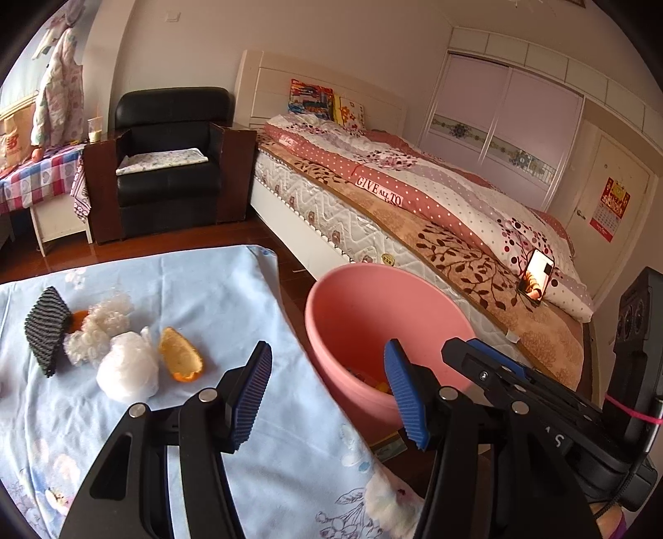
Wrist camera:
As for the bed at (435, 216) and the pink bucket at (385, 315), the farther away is the bed.
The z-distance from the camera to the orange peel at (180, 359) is 8.2 inches.
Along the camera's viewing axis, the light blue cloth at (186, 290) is 11.3 inches out.
